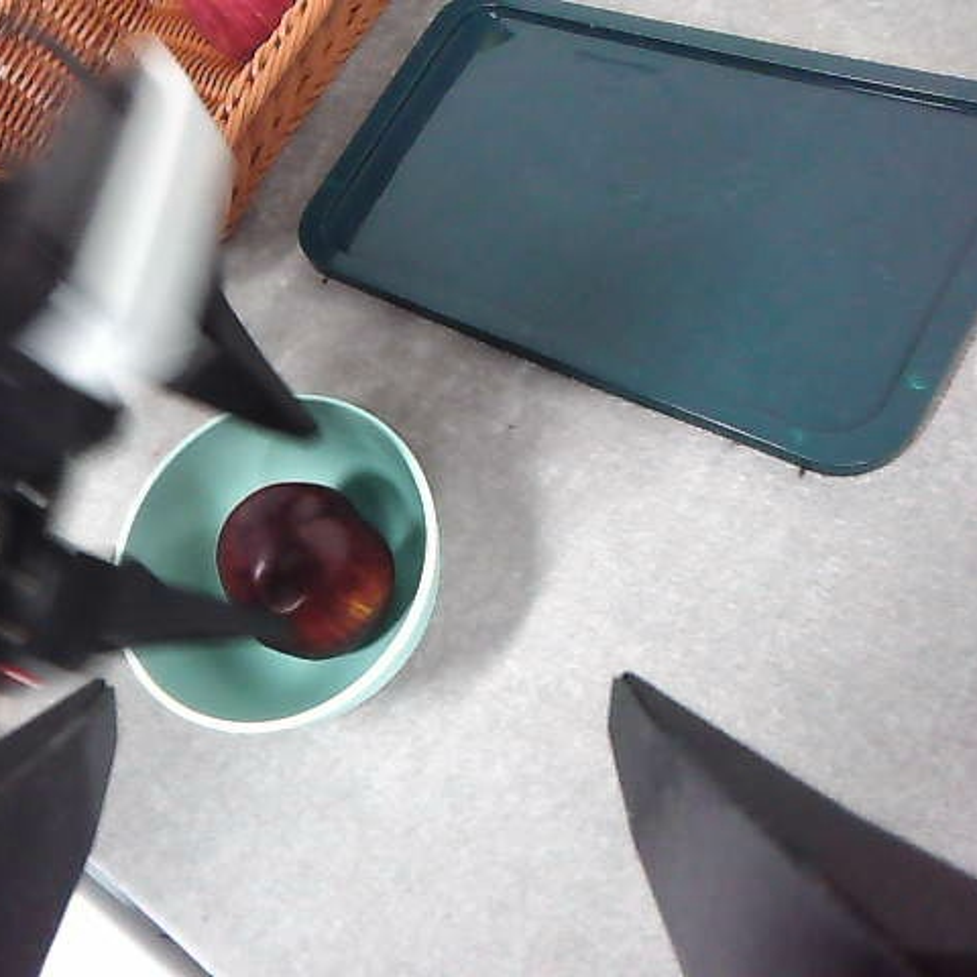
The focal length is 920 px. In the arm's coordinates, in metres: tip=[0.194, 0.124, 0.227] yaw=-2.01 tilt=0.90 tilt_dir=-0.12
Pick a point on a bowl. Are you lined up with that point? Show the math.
Bowl: at (186, 552)
Going straight down, the gripper lands at: (596, 851)
Gap right in the picture ≈ -0.139 m
Gap up in the picture ≈ 0.108 m
Picture right, in the arm's axes = (cos(yaw), sin(yaw)) = (cos(-2.01), sin(-2.01)) = (-0.425, -0.905)
Picture up, in the arm's axes = (-sin(yaw), cos(yaw)) = (0.905, -0.425)
Move = gap right · picture right + gap up · picture up = -0.139 · (-0.425, -0.905) + 0.108 · (0.905, -0.425) = (0.157, 0.080) m
Goal = tip + move = (0.194, 0.124) + (0.157, 0.080) = (0.351, 0.204) m
Length of the move = √(0.157² + 0.080²) = 0.176 m
Lined up (within 0.02 m)? 0.176 ≥ 0.02, so no
